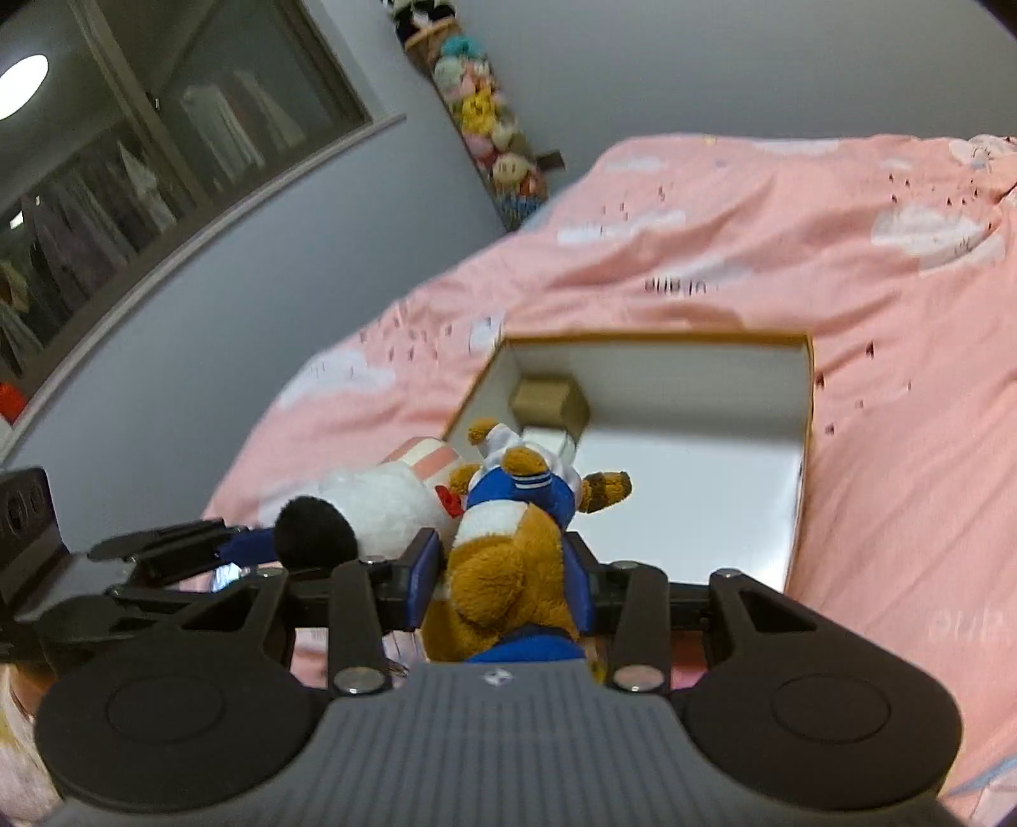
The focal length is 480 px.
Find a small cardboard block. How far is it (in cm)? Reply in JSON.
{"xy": [550, 406], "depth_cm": 45.0}
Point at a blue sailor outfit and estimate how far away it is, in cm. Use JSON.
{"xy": [541, 493], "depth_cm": 14.4}
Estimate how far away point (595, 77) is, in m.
1.440
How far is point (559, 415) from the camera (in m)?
0.445
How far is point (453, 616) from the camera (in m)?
0.120
